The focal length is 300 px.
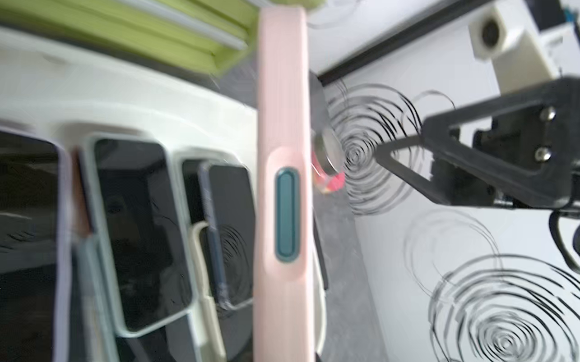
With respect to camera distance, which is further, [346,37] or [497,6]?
[346,37]

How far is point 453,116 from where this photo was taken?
0.197 meters

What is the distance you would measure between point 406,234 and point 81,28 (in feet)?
2.316

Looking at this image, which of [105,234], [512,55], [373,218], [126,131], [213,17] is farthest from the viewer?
[373,218]

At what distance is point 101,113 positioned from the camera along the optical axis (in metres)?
0.242

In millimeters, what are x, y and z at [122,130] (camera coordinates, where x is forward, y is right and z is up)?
(265, -149, 41)

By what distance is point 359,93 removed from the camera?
80.1cm

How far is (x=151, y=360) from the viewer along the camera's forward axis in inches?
9.01

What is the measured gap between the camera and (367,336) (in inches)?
24.79

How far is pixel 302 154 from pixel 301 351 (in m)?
0.039

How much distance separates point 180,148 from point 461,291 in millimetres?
664

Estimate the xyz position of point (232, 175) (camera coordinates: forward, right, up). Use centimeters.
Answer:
(34.6, -6.6, 0.5)

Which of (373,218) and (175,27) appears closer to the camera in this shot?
(175,27)

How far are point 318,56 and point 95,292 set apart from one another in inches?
26.71

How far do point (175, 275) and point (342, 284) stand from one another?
0.413 meters

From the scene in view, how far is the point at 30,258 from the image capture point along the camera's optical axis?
0.176m

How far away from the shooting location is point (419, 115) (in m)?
0.729

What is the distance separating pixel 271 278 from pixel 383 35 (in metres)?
0.793

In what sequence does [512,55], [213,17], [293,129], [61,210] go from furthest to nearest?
[213,17], [512,55], [61,210], [293,129]

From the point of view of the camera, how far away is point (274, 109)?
0.070 meters

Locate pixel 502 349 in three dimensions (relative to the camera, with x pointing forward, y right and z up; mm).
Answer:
(637, 443, -331)

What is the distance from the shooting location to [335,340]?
1.699ft

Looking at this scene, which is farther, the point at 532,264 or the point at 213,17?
the point at 532,264
